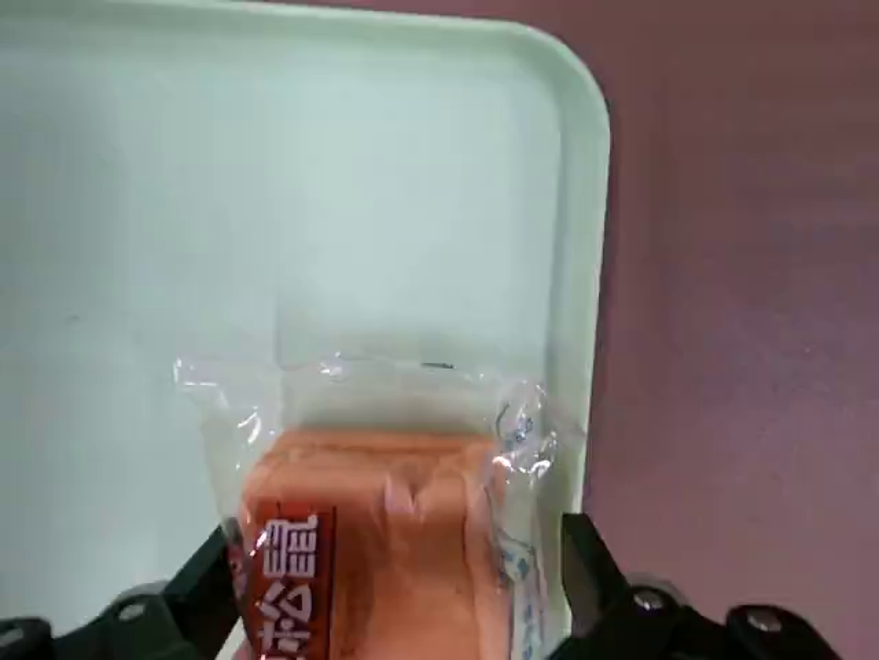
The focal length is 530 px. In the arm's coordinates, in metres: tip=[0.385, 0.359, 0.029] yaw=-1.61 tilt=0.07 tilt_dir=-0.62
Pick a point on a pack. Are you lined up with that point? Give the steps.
Pack: pixel (385, 536)
Going straight down, the gripper lands at: (411, 518)
Gap right in the image ≈ -0.006 m
Gap up in the image ≈ 0.006 m (measured in the arm's xy plane; from this camera angle, the point appears below the landing spot)
Image right, in the arm's axes = (cos(yaw), sin(yaw)) = (cos(-1.61), sin(-1.61)) = (-0.039, -0.999)
Image up, in the arm's axes = (-sin(yaw), cos(yaw)) = (0.999, -0.039)
Move = gap right × image right + gap up × image up = -0.006 × (-0.039, -0.999) + 0.006 × (0.999, -0.039) = (0.006, 0.006) m
Goal = tip + move = (0.385, 0.359) + (0.006, 0.006) = (0.391, 0.365) m
Distance to move = √(0.006² + 0.006²) = 0.008 m
Lined up (within 0.02 m)? 0.008 < 0.02, so yes
